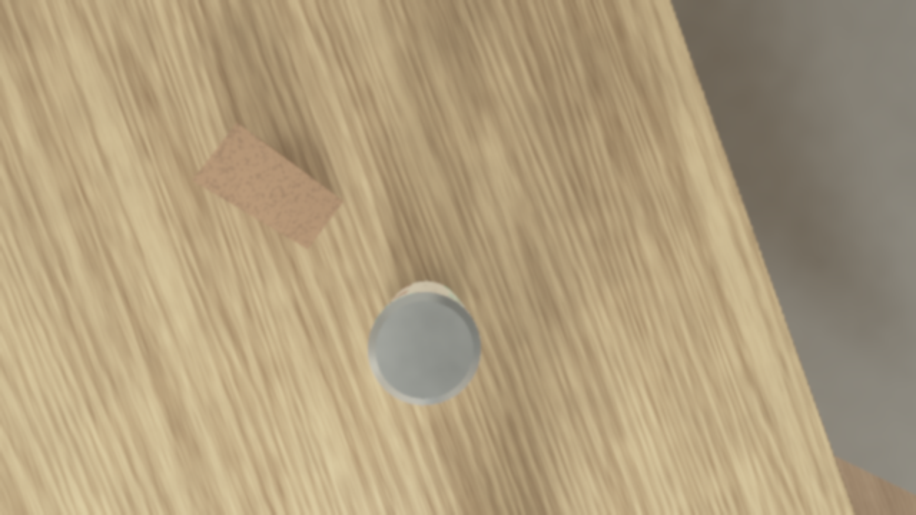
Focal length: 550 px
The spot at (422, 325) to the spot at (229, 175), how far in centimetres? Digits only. 16.0
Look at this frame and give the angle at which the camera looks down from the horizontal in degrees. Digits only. 87
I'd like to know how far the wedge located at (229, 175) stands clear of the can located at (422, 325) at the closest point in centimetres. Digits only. 6.8
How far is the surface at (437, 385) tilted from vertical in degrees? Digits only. 90
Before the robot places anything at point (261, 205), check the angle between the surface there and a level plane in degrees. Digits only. 47
